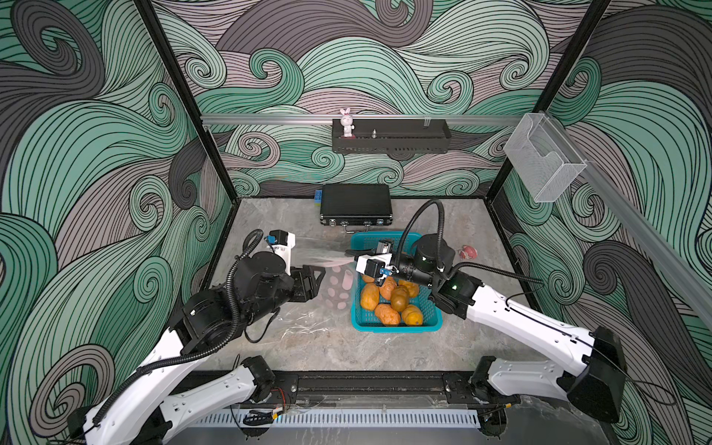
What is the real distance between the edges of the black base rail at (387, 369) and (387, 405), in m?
0.085
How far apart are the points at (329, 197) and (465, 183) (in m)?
0.624
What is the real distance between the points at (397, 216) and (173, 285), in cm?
85.7
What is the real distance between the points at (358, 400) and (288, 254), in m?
0.491
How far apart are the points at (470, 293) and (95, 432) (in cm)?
61.6
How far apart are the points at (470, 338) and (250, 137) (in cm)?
105.2
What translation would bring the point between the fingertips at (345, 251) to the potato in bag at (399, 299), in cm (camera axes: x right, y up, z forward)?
16.2, -17.0, 20.0
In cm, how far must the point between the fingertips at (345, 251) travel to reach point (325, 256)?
5.0
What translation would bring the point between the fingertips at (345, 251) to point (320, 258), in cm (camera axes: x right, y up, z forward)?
-5.9, -1.6, -0.2
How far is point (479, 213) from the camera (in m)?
1.186
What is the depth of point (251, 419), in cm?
73.3
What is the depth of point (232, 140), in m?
1.062
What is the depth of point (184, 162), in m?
0.918
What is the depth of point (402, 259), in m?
0.577
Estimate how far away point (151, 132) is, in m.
0.765
